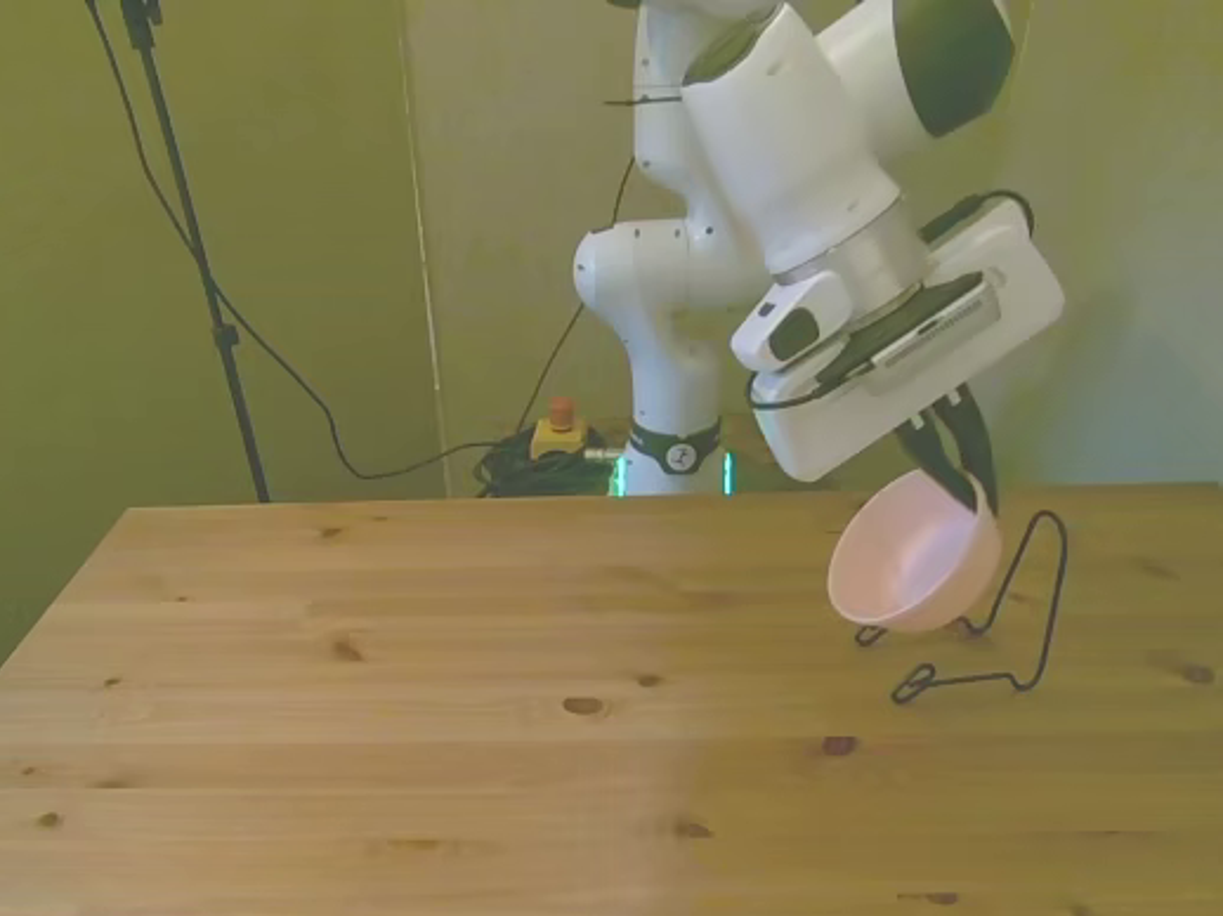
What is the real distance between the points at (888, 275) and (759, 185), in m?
0.092
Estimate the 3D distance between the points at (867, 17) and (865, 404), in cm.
22.8
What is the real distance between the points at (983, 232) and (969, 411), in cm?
11.0
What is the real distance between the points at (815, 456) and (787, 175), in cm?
17.2
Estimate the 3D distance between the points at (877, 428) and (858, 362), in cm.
4.5
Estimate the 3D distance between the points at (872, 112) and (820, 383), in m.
0.164
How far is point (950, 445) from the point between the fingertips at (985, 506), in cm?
5.9
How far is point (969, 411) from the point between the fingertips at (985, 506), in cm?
7.3
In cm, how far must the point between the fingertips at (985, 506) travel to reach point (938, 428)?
7.4
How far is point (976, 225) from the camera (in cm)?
57.4
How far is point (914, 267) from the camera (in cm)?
54.7
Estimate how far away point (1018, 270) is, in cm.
57.1
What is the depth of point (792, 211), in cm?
53.8
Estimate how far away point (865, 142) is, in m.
0.534
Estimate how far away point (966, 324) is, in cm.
58.0
